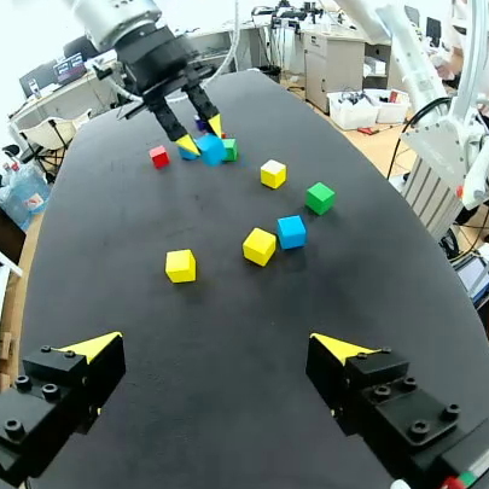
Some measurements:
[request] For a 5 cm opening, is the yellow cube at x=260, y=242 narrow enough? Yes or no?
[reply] yes
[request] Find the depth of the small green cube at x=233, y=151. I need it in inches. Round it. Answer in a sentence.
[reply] Seen from the camera, the small green cube at x=233, y=151 lies at a depth of 17 in.
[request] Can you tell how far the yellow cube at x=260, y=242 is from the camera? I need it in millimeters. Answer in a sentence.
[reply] The yellow cube at x=260, y=242 lies at roughly 306 mm from the camera.
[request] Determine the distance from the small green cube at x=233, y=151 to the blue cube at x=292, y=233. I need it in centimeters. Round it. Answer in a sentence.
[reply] The segment joining the small green cube at x=233, y=151 and the blue cube at x=292, y=233 has a length of 22 cm.
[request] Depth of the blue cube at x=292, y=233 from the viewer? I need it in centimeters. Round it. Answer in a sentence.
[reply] The camera is separated from the blue cube at x=292, y=233 by 31 cm.
